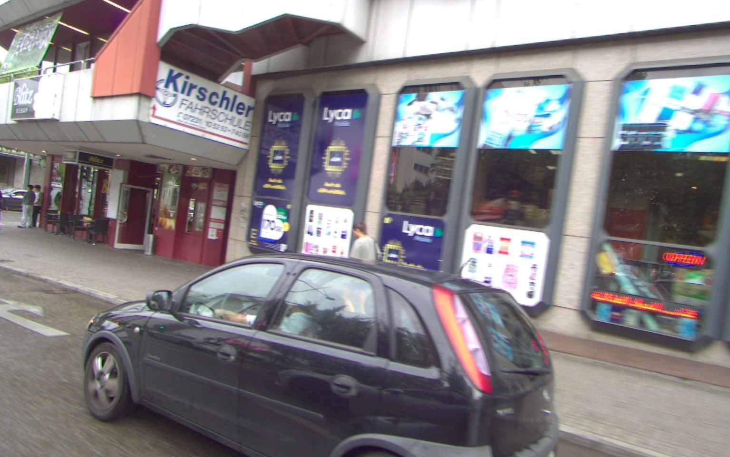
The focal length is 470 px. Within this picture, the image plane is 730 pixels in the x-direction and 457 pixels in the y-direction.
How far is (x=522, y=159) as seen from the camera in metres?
9.46

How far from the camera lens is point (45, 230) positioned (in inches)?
792

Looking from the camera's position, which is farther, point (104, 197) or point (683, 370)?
point (104, 197)

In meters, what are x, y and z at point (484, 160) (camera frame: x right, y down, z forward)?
(2.19, -1.19, 8.48)

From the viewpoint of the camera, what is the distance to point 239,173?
12.5 metres

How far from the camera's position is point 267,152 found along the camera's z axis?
11.8m

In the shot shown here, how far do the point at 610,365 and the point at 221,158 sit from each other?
382 inches

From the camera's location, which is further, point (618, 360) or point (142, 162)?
point (142, 162)

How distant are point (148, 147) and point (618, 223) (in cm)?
1012

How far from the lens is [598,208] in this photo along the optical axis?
689 centimetres

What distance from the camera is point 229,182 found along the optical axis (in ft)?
47.3

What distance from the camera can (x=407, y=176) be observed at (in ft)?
32.8

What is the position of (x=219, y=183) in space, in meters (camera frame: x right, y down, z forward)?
(-4.29, -1.26, 14.35)

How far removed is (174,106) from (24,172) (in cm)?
4168

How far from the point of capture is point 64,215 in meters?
18.2

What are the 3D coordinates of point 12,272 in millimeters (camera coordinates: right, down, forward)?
(-7326, 896, 10242)

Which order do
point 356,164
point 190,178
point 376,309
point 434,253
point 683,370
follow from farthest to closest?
point 190,178 → point 356,164 → point 434,253 → point 683,370 → point 376,309

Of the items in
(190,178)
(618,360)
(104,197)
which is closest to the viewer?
(618,360)

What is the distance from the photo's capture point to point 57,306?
768cm

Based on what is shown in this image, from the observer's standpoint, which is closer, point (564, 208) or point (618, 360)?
point (618, 360)

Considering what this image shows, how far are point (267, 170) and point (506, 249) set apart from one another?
6353 mm

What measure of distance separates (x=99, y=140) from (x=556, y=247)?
10.6 metres

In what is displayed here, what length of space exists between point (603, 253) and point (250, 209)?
8.13m
